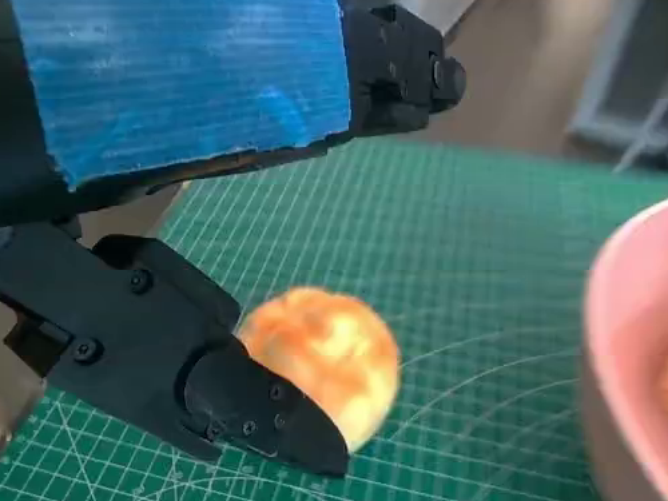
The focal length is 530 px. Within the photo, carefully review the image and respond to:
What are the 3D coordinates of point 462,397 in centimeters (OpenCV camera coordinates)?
(6.6, 7.5, 26.8)

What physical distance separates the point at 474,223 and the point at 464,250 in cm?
2.8

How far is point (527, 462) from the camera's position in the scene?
0.245 metres

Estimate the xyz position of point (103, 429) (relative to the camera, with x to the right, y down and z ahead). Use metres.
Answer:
(-0.111, 0.086, 0.258)

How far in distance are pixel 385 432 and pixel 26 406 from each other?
17.8 centimetres

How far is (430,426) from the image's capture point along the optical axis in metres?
0.258

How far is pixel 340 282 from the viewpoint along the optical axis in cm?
32.2

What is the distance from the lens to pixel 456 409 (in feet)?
0.864

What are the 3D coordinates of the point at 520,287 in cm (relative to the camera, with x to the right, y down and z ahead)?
(11.4, 2.3, 31.8)

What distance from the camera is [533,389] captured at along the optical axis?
0.888ft

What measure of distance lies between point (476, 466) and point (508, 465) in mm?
15

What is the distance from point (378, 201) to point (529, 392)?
0.166m

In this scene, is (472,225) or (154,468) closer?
(154,468)

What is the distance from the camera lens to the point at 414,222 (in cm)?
36.0

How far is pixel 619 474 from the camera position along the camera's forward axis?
168mm

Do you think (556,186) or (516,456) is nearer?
(516,456)

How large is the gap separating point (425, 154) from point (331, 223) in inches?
4.32

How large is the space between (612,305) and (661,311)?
0.144 ft

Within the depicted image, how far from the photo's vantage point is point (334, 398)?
22.2 centimetres

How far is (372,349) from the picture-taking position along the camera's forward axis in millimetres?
236

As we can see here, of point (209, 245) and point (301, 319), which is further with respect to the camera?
point (209, 245)
